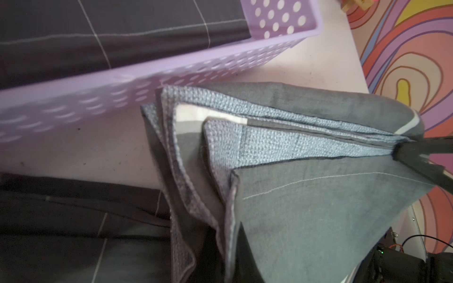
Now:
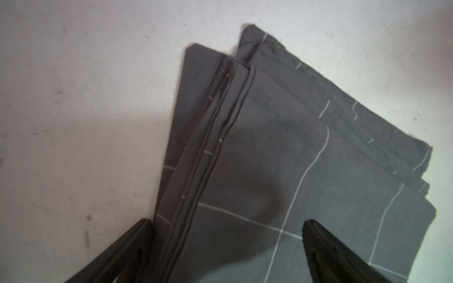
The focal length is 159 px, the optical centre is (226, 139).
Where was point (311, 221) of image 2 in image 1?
moved
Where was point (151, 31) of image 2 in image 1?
out of view
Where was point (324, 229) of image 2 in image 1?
moved
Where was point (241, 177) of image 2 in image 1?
out of view
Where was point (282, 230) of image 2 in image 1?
out of view
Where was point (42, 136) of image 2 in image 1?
out of view
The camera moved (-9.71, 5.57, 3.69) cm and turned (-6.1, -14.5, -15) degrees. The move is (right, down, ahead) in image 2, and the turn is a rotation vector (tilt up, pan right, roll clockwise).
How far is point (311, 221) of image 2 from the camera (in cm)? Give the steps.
In image 1: it moved, so can't triangulate
Depth by eye ≈ 9.0 cm
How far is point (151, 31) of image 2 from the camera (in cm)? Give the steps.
In image 1: out of view, so can't triangulate
Depth by eye ≈ 9.1 cm
